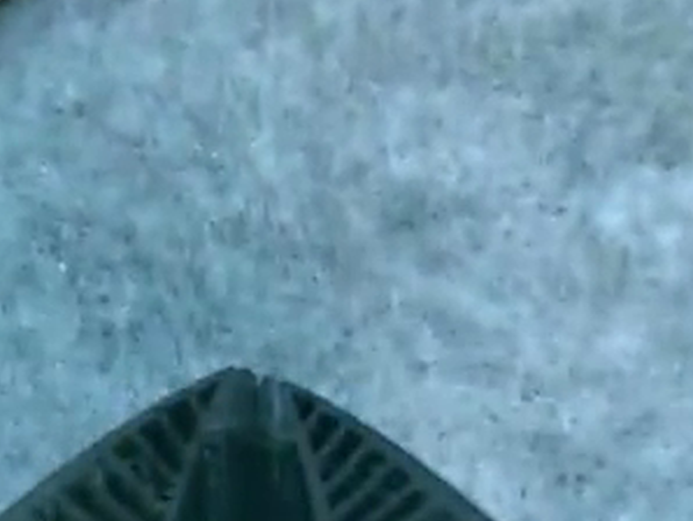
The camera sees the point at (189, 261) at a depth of 0.140 metres.
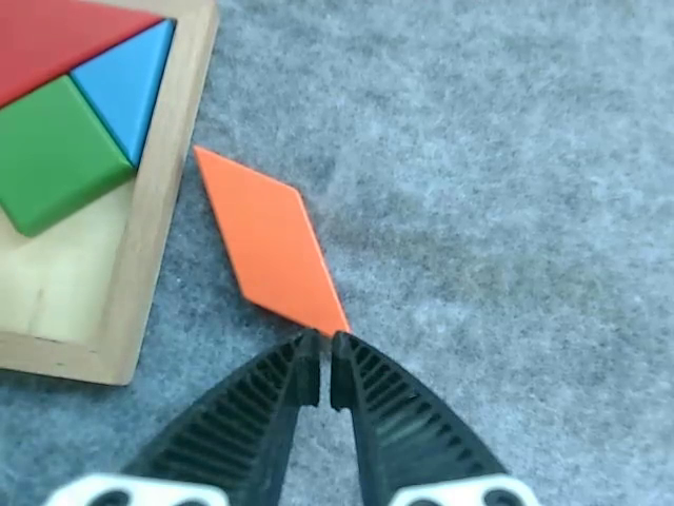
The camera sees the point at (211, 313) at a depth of 0.140 metres.
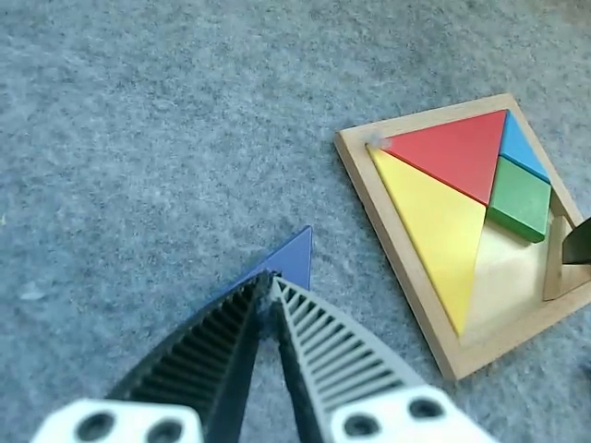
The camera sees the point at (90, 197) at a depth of 0.157 metres.
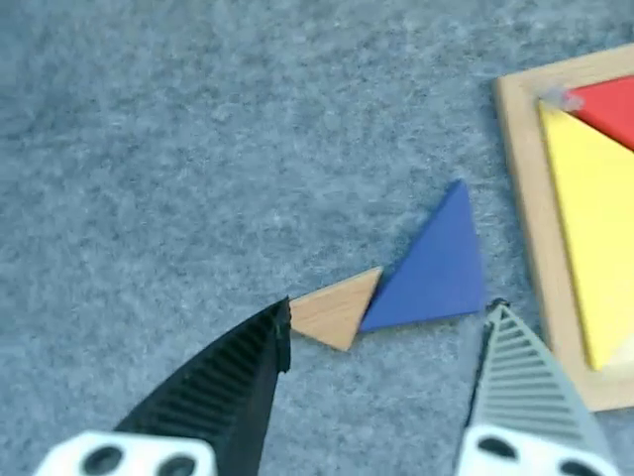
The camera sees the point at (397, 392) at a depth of 0.173 metres.
